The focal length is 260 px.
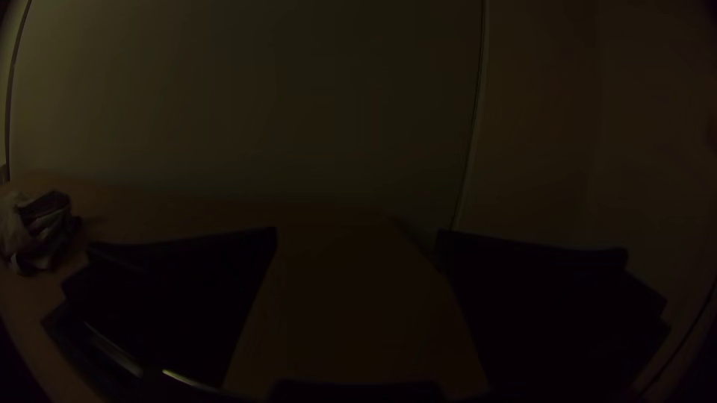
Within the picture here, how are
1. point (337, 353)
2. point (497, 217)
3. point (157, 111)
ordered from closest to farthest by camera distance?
point (337, 353), point (157, 111), point (497, 217)

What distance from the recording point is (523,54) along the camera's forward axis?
0.574m

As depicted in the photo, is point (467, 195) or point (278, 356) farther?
point (467, 195)

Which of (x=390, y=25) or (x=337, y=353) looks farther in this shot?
(x=390, y=25)

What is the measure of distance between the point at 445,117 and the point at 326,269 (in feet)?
1.632

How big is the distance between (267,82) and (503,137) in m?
0.629

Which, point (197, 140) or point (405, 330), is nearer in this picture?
point (405, 330)

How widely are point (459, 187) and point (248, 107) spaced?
60.0 centimetres

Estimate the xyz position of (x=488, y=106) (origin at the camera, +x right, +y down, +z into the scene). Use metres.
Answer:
(0.376, -0.183, 0.650)

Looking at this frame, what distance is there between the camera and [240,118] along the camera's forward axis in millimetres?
506

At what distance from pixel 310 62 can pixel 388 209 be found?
1.338 feet

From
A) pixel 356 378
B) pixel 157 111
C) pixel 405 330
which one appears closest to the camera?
pixel 356 378

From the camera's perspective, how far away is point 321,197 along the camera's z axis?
0.600 meters

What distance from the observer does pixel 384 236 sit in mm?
459

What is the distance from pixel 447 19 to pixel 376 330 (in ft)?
2.317

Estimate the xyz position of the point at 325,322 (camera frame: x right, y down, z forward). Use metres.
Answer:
(-0.033, 0.158, 0.233)

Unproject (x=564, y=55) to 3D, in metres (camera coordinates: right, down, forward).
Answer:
(0.614, -0.341, 0.517)

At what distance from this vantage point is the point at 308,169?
0.575 metres

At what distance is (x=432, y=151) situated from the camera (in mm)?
654

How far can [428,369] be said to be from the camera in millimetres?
177

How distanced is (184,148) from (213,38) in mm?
255

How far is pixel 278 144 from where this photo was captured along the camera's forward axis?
1.784 ft

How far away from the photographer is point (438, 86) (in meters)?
0.615
